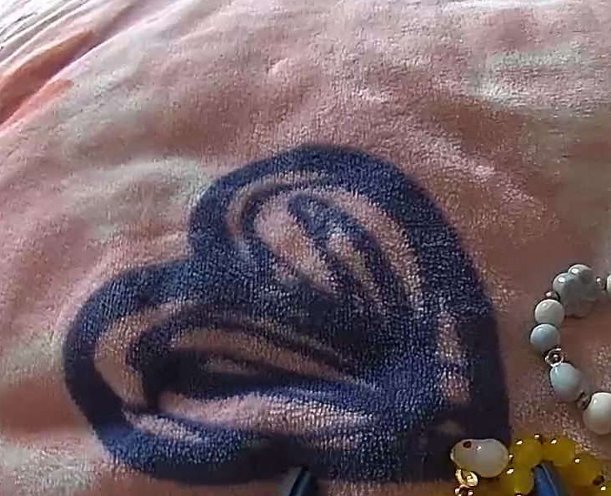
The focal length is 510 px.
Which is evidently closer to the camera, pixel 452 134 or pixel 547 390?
pixel 547 390

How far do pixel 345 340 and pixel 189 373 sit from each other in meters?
0.042

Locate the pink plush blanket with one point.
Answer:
(422, 60)

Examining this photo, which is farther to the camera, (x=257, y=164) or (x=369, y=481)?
(x=257, y=164)

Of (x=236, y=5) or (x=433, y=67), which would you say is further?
(x=236, y=5)

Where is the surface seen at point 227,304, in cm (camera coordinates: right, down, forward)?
(-2.1, 1.5, 13.8)

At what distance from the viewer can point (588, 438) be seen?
101 mm

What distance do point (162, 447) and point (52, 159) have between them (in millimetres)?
143

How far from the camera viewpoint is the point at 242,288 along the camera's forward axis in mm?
140

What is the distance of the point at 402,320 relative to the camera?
0.125m

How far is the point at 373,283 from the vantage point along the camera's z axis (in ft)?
0.433

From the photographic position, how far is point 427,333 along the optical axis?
0.401 ft

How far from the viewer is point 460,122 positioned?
6.33 inches

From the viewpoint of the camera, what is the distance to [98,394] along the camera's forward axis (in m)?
0.132

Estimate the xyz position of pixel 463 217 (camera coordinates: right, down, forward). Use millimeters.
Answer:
(44, -9, 139)

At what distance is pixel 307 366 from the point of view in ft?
0.407

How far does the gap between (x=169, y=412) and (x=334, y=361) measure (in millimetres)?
45

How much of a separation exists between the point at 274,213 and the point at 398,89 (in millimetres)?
65
